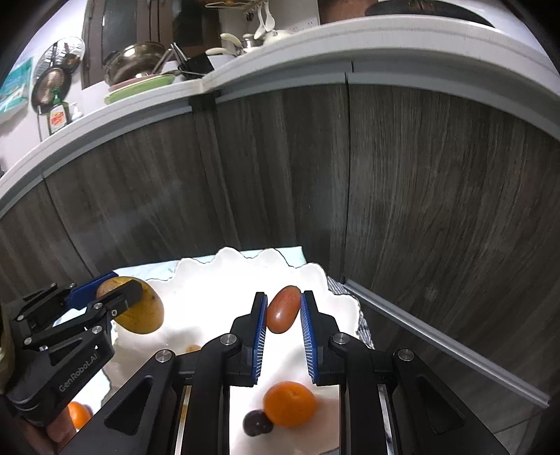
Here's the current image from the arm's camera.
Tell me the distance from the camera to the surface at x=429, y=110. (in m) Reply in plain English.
The surface at x=429, y=110 sits 0.144 m from the camera.

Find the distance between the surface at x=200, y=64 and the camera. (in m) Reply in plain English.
The surface at x=200, y=64 is at a depth of 0.662 m.

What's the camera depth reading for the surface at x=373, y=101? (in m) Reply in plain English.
The photo places the surface at x=373, y=101 at a depth of 0.185 m.

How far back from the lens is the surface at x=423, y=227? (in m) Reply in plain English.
From where the picture was taken, the surface at x=423, y=227 is about 0.214 m away.

